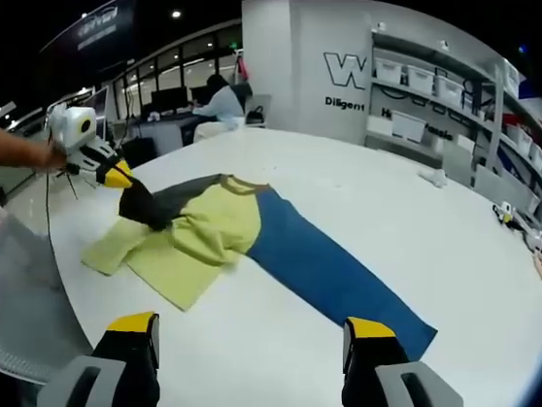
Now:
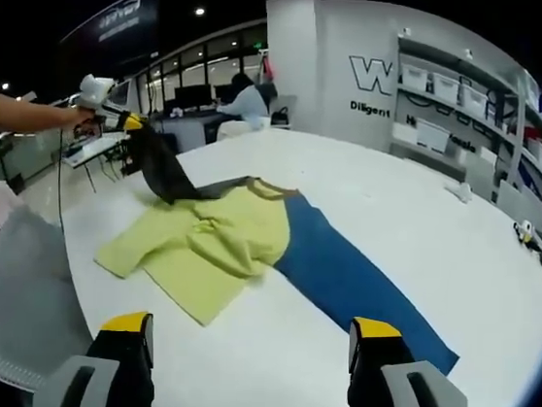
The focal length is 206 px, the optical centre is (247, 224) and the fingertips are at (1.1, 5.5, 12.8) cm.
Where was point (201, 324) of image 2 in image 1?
[182, 310]
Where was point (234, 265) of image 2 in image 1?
[209, 255]
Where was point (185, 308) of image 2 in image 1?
[166, 297]
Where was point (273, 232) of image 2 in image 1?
[245, 224]
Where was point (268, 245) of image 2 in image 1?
[240, 235]
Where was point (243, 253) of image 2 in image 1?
[217, 243]
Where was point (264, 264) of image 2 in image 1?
[237, 253]
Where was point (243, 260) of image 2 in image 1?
[217, 250]
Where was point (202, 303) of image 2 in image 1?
[182, 291]
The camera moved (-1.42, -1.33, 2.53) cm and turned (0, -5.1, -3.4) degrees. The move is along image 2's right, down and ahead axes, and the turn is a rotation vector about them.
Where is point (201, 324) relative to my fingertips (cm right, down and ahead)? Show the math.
Same point in image 1: (182, 310)
Lens distortion: too large to triangulate
Depth by eye ≈ 22.3 cm
Right of the camera ≈ -5.5 cm
Down from the camera ≈ 12.1 cm
From the fingertips = (right, down, depth) - fingertips = (-5.5, 12.1, 22.3) - (1.1, 5.5, 12.8) = (-6.6, 6.6, 9.5) cm
Between the fingers? no
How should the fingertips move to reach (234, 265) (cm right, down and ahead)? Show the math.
Same point in image 1: (209, 255)
Lens distortion: small
Without the rotation = (209, 255) rotated by (0, 5.1, 3.4) degrees = (226, 253)
Disparity in y = 253 - 265 = -12 px
Pixels from centre = 253 - 224 = 29 px
Depth = (focal length * move down - pixels from centre * move ahead) / disparity = (206 * (-1.33) - 29 * 2.53) / (-12) = (-273.98 - 73.37) / (-12) = -347.35 / (-12) = 28.9 cm
Right of the camera = (x - centre x) * depth / focal length = (234 - 247) * 28.9 / 206 = -1.8 cm
Down from the camera = (y - centre y) * depth / focal length = (265 - 224) * 28.9 / 206 = 5.8 cm
From the fingertips = (right, down, depth) - fingertips = (-1.8, 5.8, 28.9) - (1.1, 5.5, 12.8) = (-2.9, 0.3, 16.1) cm
Between the fingers? no
